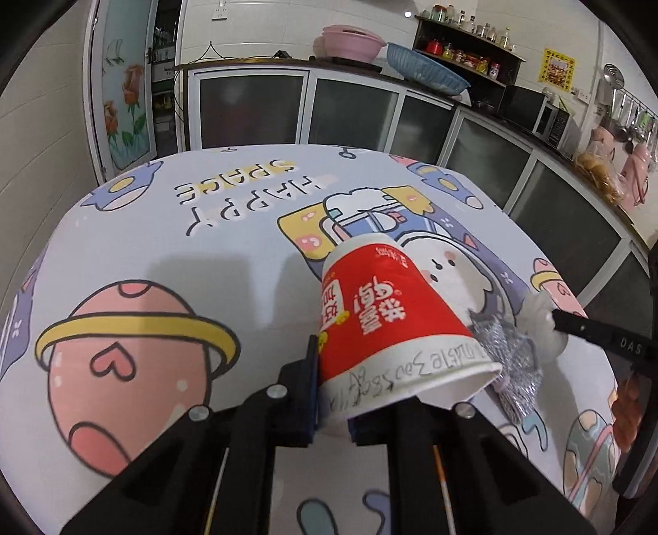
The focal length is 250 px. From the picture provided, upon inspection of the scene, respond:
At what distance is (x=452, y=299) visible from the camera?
0.23m

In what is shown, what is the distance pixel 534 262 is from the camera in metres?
0.33

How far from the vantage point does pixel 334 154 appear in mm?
401

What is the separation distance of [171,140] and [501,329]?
9.186ft

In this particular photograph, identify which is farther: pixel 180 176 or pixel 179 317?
pixel 180 176

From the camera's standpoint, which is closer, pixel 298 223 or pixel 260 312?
pixel 260 312

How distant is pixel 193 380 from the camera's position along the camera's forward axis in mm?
136

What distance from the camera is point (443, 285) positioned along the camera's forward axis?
240 millimetres

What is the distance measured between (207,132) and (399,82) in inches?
36.12

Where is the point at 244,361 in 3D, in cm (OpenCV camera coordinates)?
(-5.6, 5.4, 15.5)

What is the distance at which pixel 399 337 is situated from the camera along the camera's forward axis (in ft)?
0.26

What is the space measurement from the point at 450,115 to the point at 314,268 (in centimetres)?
150.1

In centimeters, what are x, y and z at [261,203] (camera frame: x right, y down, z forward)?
(-7.7, -8.8, 27.2)

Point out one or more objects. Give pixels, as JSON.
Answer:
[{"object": "microwave", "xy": [530, 111]}]

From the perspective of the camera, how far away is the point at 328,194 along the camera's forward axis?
0.31 m

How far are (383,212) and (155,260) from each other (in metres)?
0.26

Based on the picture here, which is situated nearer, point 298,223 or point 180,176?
point 298,223

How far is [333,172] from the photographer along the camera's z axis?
35.3cm
